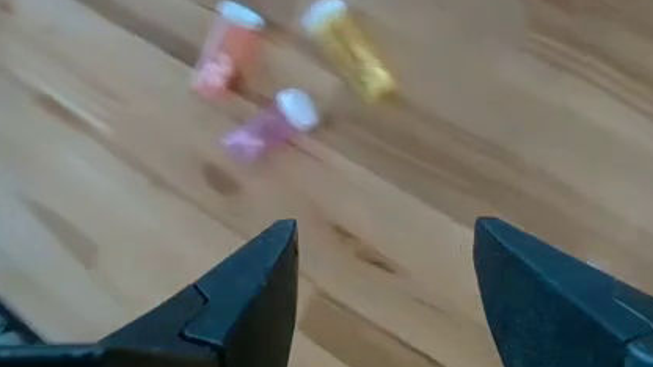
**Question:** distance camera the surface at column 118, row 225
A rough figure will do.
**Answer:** 432 mm from the camera.

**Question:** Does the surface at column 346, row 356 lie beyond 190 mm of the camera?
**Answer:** Yes.

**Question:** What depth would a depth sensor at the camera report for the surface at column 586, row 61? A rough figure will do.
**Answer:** Somewhere near 260 mm.

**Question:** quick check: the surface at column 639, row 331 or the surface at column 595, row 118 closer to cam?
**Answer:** That would be the surface at column 639, row 331.

